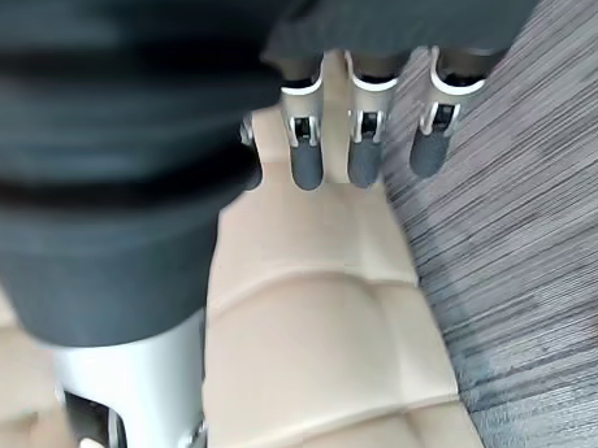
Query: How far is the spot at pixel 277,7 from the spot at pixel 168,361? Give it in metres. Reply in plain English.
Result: A straight line from the spot at pixel 277,7 to the spot at pixel 168,361 would be 0.06 m long.
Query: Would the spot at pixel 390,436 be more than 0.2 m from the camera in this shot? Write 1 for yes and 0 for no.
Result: 1
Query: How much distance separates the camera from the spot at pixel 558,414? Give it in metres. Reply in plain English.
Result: The spot at pixel 558,414 lies at roughly 0.58 m from the camera.
